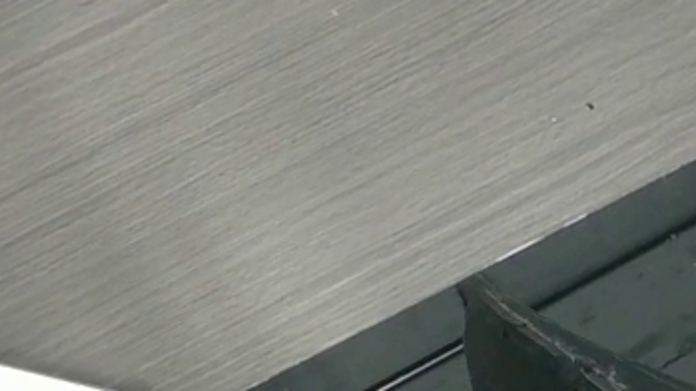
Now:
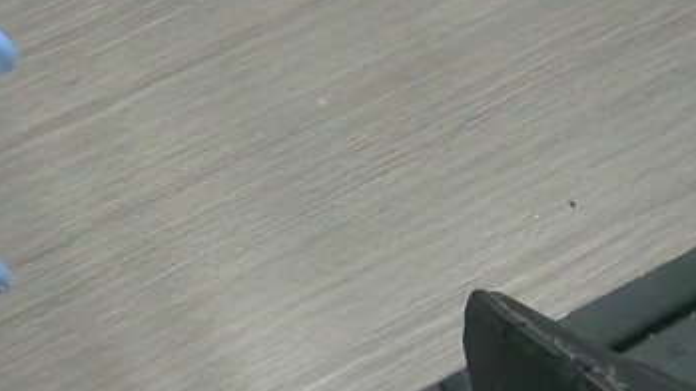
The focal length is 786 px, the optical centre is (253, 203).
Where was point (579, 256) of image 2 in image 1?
[598, 158]
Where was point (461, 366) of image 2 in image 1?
[478, 268]
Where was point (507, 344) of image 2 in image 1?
on the gripper
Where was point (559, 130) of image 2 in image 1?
[577, 32]
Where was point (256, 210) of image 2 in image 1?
[271, 120]
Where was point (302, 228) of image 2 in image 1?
[317, 136]
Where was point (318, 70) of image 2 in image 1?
out of view
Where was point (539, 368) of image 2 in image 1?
on the gripper
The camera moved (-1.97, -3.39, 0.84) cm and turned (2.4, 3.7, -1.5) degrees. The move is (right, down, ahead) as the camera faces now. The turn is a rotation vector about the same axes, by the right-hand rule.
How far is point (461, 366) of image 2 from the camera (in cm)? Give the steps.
Same point in image 1: (478, 268)
Lens distortion: small
Without the rotation = (478, 268) rotated by (-2.4, -3.7, 1.5) degrees = (423, 305)
Parallax in y = 305 - 366 = -61 px
Pixels from centre = 305 - 203 = 102 px
Depth = (focal length * move down - pixels from centre * move ahead) / parallax = (786 * (-3.39) - 102 * 0.84) / (-61) = (-2664.54 - 85.68) / (-61) = -2750.22 / (-61) = 45.1 cm
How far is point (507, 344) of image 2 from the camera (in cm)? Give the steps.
Same point in image 1: it moves with the camera, so can't triangulate
Estimated depth: about 12.6 cm
